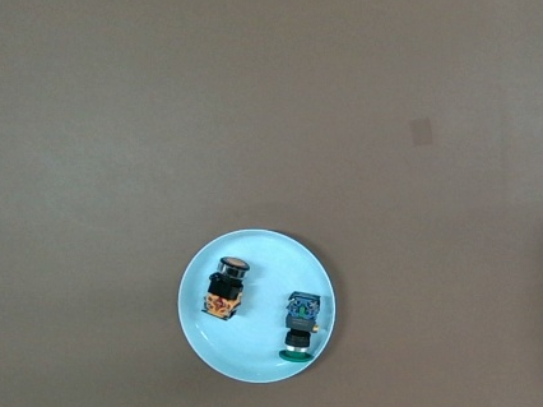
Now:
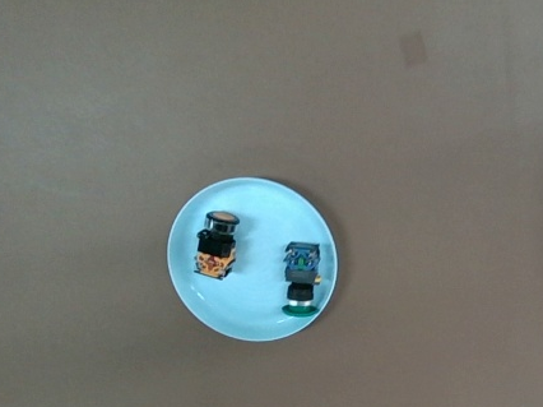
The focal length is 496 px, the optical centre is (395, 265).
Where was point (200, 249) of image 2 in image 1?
[210, 290]
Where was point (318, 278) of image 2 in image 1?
[315, 327]
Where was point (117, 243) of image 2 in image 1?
[134, 278]
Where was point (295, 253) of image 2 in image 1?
[297, 302]
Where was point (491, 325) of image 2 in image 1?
[473, 386]
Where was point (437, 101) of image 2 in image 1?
[439, 178]
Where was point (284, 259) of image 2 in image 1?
[287, 307]
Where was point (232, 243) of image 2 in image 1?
[240, 287]
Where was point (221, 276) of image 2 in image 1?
[226, 317]
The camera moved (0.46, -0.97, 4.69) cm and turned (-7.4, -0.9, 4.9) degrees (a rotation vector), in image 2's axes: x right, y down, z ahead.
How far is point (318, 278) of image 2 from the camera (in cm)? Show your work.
Match in image 1: (315, 327)
Lens distortion: small
With the camera's turn undone = (315, 327) rotated by (7.4, 0.9, -4.9) degrees = (326, 269)
Parallax in y = 269 − 278 = -9 px, too small to triangulate
Depth by eye ≈ 53.7 cm
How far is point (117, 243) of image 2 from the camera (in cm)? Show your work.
Match in image 1: (134, 278)
Lens distortion: small
With the camera's turn undone = (134, 278) rotated by (7.4, 0.9, -4.9) degrees = (143, 236)
Parallax in x = 143 − 117 = 26 px
Pixels from centre = 143 − 395 = -252 px
Depth = (focal length × move right − pixels from centre × move ahead) / parallax = (496 × 0.46 − (-252) × 4.69) / 26 = (228.16 − (-1181.88)) / 26 = 1410.04 / 26 = 54.2 cm
